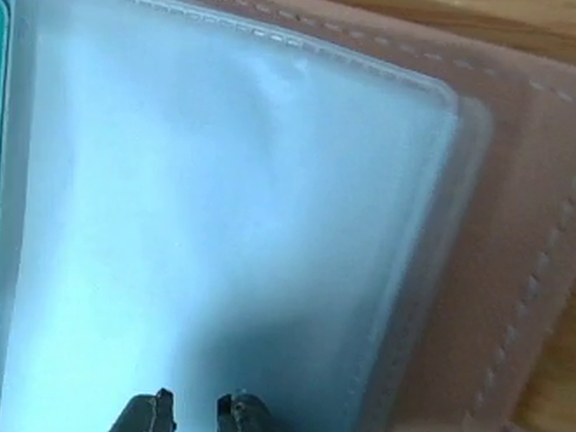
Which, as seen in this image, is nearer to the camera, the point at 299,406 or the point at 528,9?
the point at 528,9

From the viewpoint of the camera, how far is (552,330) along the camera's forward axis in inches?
3.14

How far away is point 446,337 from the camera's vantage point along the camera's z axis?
85 millimetres

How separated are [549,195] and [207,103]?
0.04m

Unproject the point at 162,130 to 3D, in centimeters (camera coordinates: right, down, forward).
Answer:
(-1.7, -1.2, 9.1)

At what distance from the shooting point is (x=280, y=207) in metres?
0.09

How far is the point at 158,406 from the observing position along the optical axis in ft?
0.28

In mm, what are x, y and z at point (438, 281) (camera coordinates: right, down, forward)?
(17, 8, 83)

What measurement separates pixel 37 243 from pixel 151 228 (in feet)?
0.08

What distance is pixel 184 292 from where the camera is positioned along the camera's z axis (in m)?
0.10

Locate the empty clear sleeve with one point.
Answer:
[231, 229]

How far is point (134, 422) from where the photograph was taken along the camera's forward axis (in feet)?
0.26

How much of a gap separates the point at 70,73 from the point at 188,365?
46mm

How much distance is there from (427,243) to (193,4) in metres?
0.04

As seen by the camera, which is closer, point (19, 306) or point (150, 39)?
point (150, 39)

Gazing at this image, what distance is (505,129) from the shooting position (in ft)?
0.25

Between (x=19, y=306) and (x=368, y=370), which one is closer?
(x=368, y=370)

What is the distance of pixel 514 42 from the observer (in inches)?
2.91
